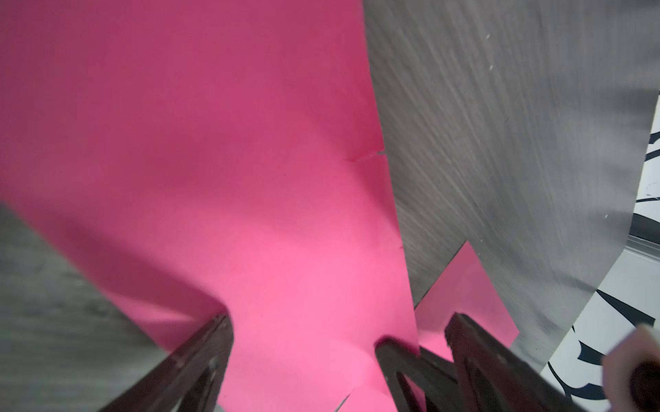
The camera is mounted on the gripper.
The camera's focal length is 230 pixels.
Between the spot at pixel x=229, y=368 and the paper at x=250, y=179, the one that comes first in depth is the paper at x=250, y=179.
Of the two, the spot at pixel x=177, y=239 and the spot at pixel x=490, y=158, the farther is the spot at pixel x=490, y=158.
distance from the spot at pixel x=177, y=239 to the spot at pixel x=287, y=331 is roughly 0.065 metres
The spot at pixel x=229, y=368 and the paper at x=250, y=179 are 0.081 metres apart.
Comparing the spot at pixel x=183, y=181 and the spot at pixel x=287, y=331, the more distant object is the spot at pixel x=287, y=331.
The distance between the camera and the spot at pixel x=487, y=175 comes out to 0.155 metres.
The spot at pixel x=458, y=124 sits 0.123 metres from the camera.
